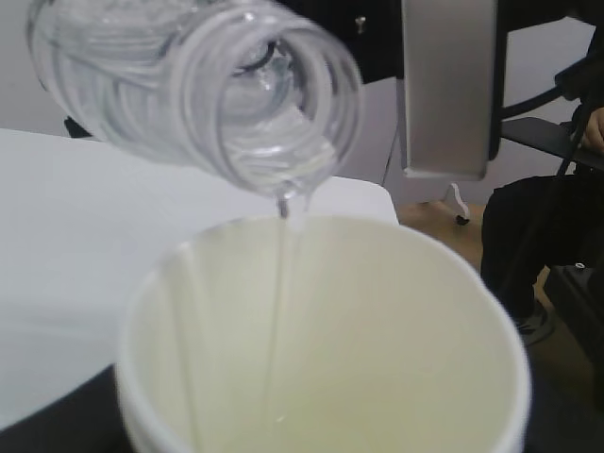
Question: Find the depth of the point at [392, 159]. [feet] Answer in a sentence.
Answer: From the lens, the point at [392, 159] is about 5.7 feet away.

